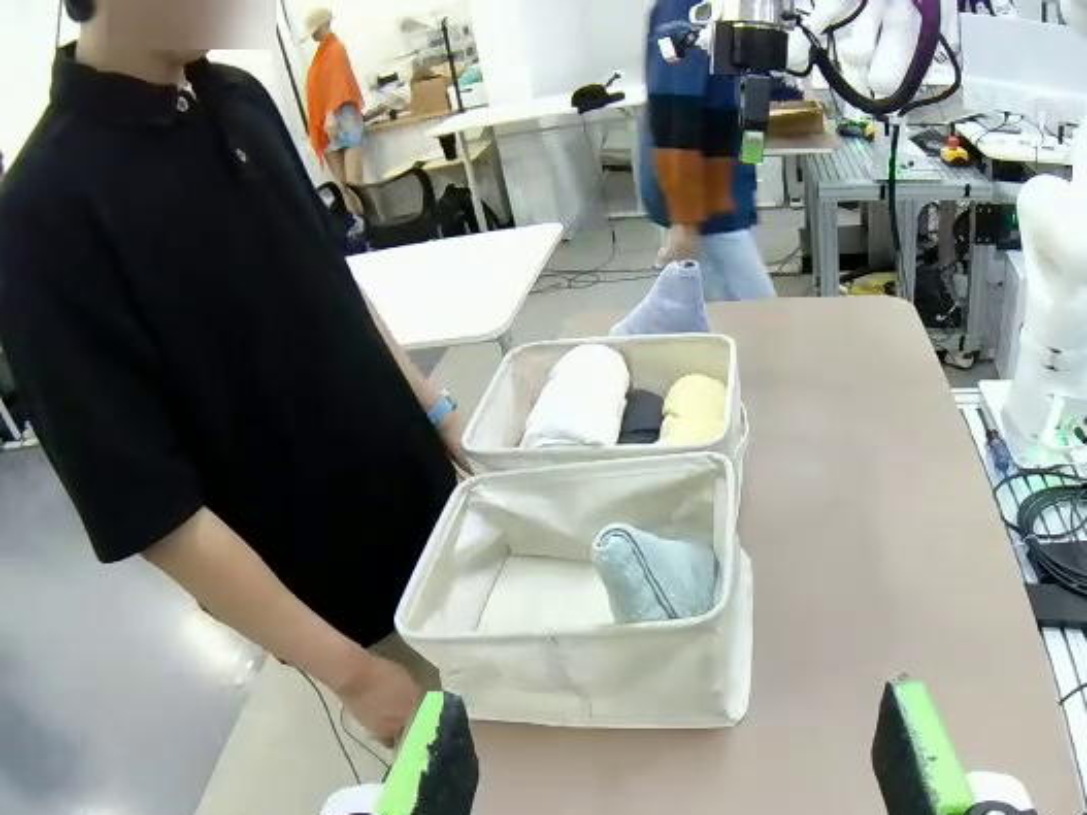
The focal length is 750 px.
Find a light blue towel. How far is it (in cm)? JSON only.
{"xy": [661, 578], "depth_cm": 55.5}
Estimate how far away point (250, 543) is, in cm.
69.6
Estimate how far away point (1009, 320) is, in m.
2.314
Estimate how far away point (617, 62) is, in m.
3.498
